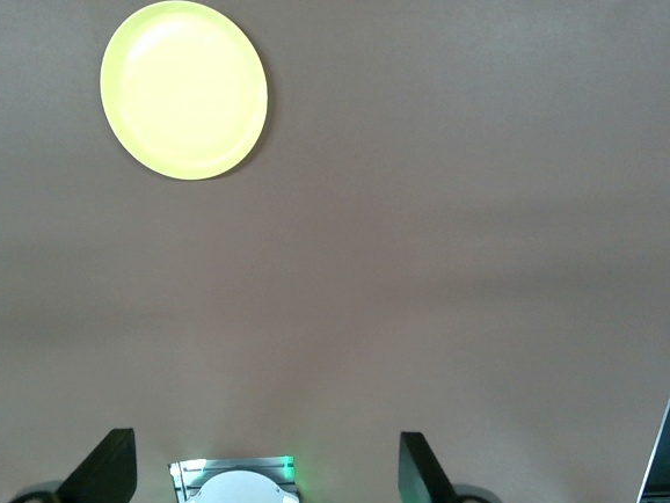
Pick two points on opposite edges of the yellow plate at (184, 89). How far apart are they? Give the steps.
Actual size ≈ 18.6 cm
Edge pixels: (101, 90), (267, 90)
Size in the image = 267 - 101 = 166 px
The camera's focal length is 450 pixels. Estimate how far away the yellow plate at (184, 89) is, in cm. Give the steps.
Depth = focal length · actual size / size in the image = 450 · 18.6 / 166 = 50.4 cm
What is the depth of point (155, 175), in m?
0.549
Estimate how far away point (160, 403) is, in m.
0.671
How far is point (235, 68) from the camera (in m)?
0.501
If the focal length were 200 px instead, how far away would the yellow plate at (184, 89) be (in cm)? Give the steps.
Depth = focal length · actual size / size in the image = 200 · 18.6 / 166 = 22.4 cm
